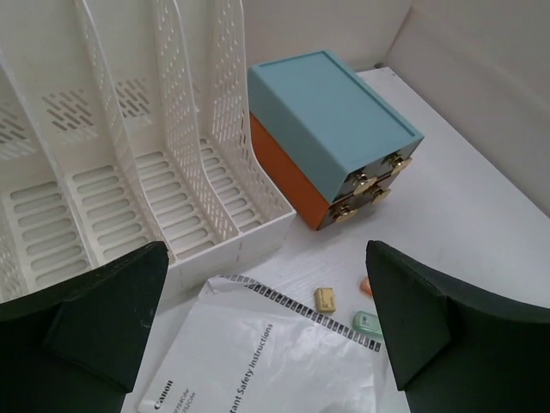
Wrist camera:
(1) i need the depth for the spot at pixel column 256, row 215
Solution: About 52.3 centimeters.
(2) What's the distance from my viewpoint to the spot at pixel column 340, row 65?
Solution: About 54.8 centimeters.
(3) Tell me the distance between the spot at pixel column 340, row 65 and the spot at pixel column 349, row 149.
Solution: About 19.0 centimeters.
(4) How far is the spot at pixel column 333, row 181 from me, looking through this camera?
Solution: About 44.5 centimeters.
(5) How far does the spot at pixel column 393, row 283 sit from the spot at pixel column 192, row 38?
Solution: About 44.5 centimeters.
